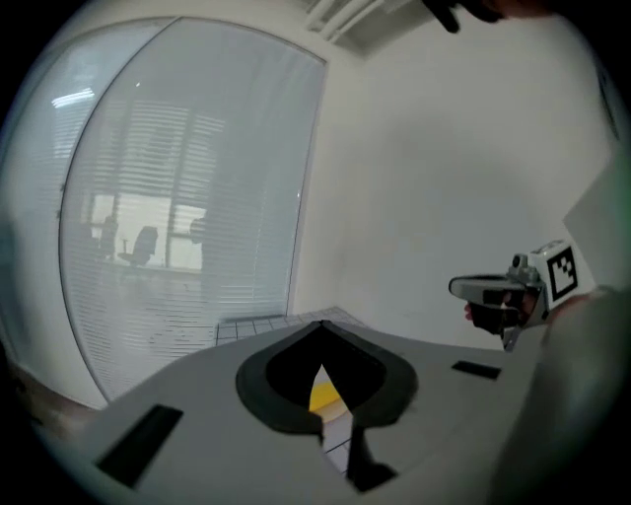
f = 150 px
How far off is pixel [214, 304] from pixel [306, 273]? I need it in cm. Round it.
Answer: 41 cm
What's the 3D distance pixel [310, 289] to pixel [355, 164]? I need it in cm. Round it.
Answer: 73 cm
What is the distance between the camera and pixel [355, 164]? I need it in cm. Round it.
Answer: 77 cm
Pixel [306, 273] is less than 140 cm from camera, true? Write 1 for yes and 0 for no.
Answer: 1
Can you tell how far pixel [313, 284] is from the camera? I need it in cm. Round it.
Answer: 70 cm
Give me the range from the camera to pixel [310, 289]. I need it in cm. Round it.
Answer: 70 cm
